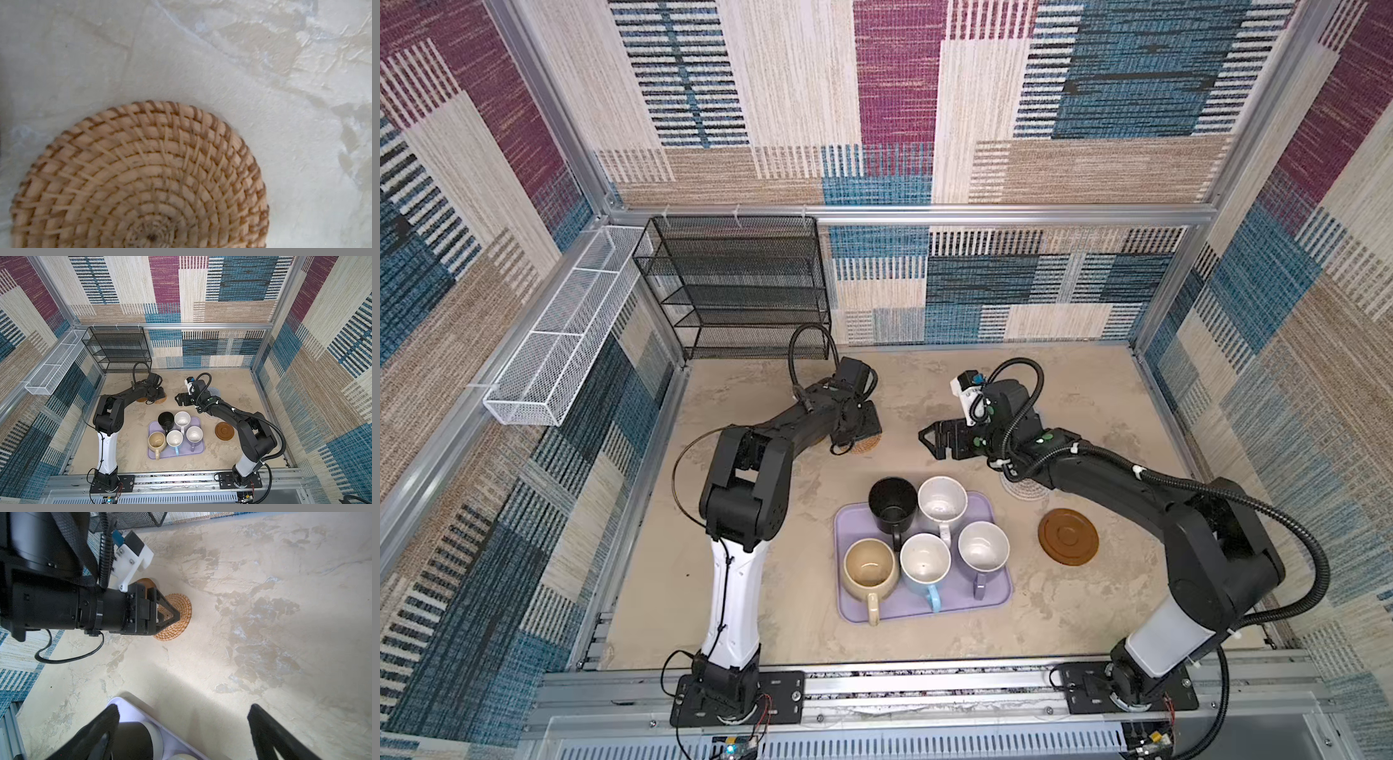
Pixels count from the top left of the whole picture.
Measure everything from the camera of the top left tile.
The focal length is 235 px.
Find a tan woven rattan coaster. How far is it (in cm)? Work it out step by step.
Pixel: (142, 186)
Edge pixels: (12, 226), (268, 226)
Size in the image = 268 - 12 = 256 px
Real size ≈ 10.6 cm
Depth = focal length × real size / size in the image = 235 × 10.6 / 256 = 9.7 cm
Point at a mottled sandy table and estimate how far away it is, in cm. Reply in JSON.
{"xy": [346, 22], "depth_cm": 12.1}
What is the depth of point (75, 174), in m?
0.090
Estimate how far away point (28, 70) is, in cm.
8.7
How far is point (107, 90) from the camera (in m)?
0.094
